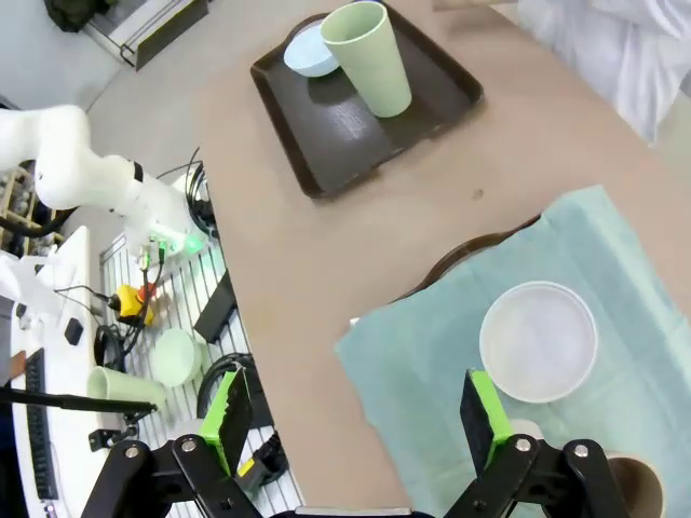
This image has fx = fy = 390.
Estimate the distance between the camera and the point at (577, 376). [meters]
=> Approximately 0.317 metres.
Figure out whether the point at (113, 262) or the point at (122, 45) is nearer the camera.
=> The point at (113, 262) is closer to the camera.
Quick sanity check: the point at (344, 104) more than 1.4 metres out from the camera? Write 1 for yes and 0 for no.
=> 0
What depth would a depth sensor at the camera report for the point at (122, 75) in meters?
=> Looks like 3.136 metres.
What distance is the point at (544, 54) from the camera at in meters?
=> Approximately 0.473 metres.
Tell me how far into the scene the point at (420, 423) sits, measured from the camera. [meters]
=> The camera is 0.383 metres from the point at (420, 423).
